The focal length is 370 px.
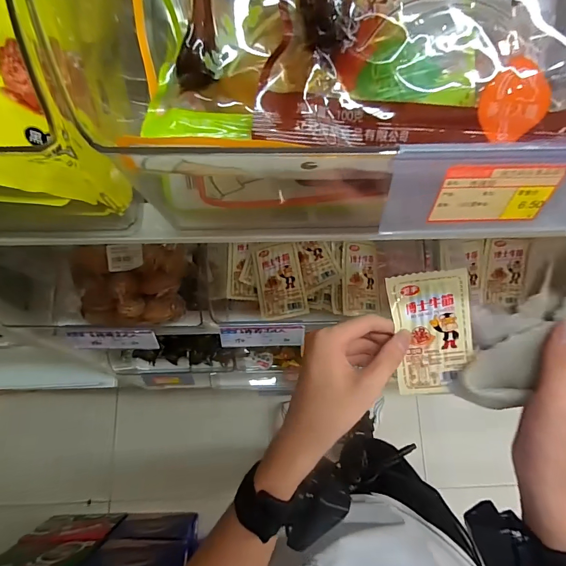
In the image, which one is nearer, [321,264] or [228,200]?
[228,200]

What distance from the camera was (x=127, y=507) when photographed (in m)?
1.453

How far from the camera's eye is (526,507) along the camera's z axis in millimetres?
316

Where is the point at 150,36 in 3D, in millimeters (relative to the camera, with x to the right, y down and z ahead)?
(-63, -117, 178)

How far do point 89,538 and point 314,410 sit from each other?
53.22 inches

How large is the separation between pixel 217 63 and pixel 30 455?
2135mm

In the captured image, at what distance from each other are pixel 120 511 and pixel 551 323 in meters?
1.623

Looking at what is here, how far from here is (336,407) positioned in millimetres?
306

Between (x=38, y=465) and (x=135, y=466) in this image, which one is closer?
(x=135, y=466)

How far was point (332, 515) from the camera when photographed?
32.0 cm

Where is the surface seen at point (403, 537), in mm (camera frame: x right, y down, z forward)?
(129, 272, 400)

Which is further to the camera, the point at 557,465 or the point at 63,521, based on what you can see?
the point at 63,521

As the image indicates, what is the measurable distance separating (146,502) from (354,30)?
175.2 cm

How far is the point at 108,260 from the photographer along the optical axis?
412mm

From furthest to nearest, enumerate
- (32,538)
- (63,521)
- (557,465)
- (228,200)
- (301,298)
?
(63,521) > (32,538) > (301,298) > (557,465) > (228,200)

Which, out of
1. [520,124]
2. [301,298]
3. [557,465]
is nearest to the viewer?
[520,124]

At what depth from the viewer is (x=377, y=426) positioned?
1.400 m

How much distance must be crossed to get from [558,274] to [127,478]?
5.354 feet

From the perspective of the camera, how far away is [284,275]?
0.527 metres

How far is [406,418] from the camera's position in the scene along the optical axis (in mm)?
1456

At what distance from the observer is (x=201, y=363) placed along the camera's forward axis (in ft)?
2.806

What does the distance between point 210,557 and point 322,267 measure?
1.165ft

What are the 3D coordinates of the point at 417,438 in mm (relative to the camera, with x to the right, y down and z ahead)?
(520, 602, 1451)
